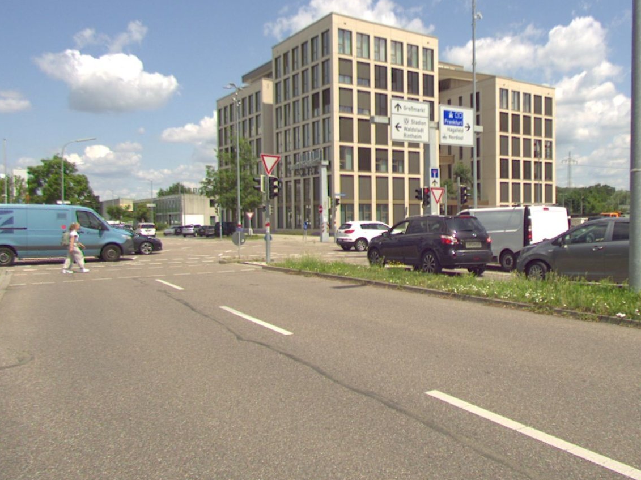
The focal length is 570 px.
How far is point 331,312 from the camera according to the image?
9.42 meters

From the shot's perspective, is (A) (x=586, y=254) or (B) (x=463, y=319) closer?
(B) (x=463, y=319)

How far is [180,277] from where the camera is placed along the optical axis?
18285 millimetres

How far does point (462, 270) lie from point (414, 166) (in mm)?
63110

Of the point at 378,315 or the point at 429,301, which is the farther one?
the point at 429,301

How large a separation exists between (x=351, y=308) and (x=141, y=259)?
71.4 feet

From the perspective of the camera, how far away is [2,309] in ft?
36.4

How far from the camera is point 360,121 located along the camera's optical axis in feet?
234

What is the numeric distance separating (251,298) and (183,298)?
5.17 ft

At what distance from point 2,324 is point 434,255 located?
30.5ft

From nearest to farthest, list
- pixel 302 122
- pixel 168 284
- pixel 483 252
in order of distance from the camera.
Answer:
1. pixel 483 252
2. pixel 168 284
3. pixel 302 122

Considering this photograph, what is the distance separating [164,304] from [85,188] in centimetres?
4978

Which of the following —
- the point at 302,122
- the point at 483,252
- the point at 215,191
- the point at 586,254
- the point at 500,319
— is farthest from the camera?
the point at 302,122

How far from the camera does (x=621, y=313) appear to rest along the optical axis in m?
7.01

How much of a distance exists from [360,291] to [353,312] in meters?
3.06

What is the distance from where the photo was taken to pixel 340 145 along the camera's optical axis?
7016 cm

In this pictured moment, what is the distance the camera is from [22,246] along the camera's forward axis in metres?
22.8

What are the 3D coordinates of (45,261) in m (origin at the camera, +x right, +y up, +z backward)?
(-10.51, -0.81, -23.27)

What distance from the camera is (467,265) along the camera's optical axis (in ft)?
45.9

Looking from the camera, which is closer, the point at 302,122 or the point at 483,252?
the point at 483,252

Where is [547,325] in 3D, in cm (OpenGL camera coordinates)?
(312, -115, -748)

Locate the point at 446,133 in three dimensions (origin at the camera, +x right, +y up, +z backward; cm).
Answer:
(576, 469, -2521)

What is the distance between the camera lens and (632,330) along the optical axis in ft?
21.9
